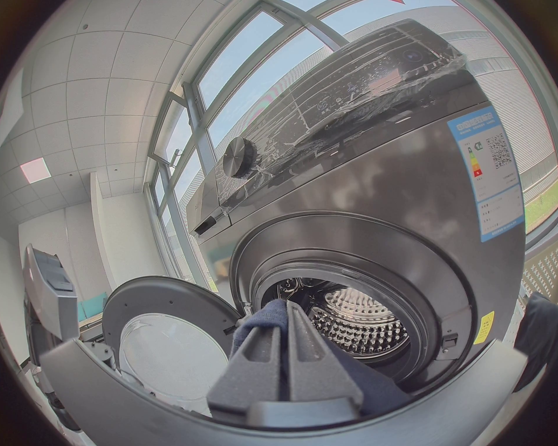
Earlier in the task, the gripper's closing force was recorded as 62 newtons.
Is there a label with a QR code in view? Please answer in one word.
Yes
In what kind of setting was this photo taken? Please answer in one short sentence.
It was taken in a bright indoor room with large windows and a tiled ceiling.
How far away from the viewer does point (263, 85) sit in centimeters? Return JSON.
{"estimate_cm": 101.1}
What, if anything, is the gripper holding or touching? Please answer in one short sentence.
The gripper is holding a piece of dark blue fabric.
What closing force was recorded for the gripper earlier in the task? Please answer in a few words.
62 newtons
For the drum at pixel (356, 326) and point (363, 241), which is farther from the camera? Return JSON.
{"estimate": "drum at pixel (356, 326)"}
